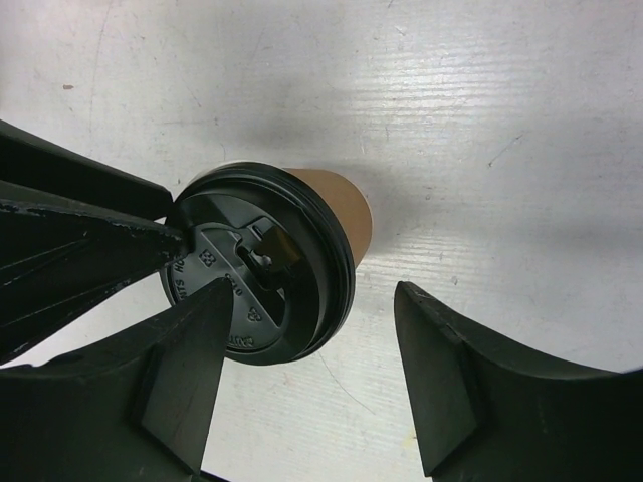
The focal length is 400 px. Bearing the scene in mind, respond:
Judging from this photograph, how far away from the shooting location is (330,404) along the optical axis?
0.289 m

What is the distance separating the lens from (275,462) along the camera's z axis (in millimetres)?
328

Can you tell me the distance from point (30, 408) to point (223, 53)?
0.249 m

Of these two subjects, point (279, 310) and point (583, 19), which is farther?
point (583, 19)

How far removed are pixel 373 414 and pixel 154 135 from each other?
0.842 feet

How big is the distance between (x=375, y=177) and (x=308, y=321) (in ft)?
0.376

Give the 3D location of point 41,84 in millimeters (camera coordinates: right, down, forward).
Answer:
(-232, -129, 326)

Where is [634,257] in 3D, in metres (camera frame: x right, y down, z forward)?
(0.154, 0.009, 0.191)

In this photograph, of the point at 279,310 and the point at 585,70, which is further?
the point at 585,70

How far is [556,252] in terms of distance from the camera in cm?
20.4

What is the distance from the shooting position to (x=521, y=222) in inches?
8.15

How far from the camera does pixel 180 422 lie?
9.5 centimetres

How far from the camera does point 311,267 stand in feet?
0.459

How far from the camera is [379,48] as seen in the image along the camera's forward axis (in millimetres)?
214

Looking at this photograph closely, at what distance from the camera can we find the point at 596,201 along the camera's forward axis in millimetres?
191

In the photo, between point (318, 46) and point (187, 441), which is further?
point (318, 46)

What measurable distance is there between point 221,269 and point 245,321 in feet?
0.078

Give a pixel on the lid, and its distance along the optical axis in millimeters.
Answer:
(255, 266), 152 millimeters
